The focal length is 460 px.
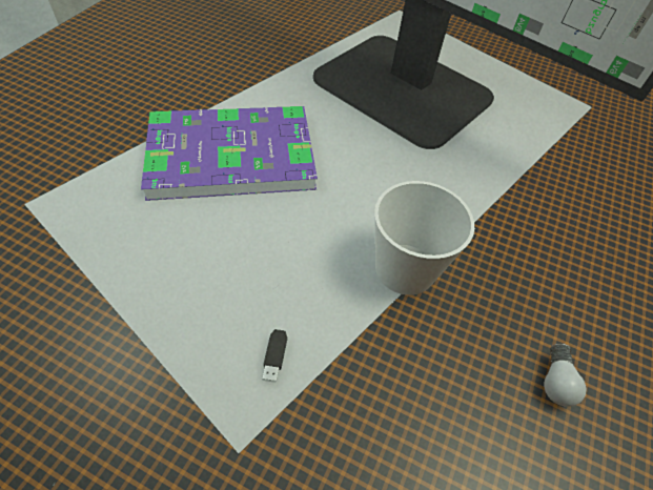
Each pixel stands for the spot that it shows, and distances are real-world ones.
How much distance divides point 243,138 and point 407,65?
0.26 meters

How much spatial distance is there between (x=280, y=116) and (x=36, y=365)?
0.37 metres

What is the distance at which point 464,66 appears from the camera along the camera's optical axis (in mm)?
701

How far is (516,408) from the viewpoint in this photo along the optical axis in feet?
1.29

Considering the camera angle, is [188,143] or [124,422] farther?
[188,143]

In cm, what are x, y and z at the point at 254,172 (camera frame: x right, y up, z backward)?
(-8.0, 8.1, -51.3)

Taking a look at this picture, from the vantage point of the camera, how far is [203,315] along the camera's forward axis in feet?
1.40

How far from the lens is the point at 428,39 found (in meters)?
0.59

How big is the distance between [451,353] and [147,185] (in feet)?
1.17

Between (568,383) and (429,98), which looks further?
(429,98)

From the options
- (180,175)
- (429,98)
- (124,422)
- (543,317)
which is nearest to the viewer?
(124,422)

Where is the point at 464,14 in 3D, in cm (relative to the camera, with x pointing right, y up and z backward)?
(15.8, 26.5, -52.6)

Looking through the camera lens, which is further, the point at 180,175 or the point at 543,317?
the point at 180,175

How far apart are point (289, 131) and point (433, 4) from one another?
0.744 feet

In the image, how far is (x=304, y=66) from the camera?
67.4 centimetres

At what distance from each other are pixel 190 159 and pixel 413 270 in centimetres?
28.5

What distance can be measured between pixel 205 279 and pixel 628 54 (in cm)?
46.1

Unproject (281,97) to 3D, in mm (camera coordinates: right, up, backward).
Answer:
(-62, 203, -628)

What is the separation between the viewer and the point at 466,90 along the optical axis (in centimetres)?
64.7

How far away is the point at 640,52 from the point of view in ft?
1.42

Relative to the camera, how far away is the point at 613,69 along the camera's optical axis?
455 millimetres

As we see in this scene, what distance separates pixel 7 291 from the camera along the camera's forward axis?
1.403 ft

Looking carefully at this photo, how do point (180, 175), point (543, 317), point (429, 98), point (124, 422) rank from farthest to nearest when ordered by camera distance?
point (429, 98) > point (180, 175) > point (543, 317) > point (124, 422)
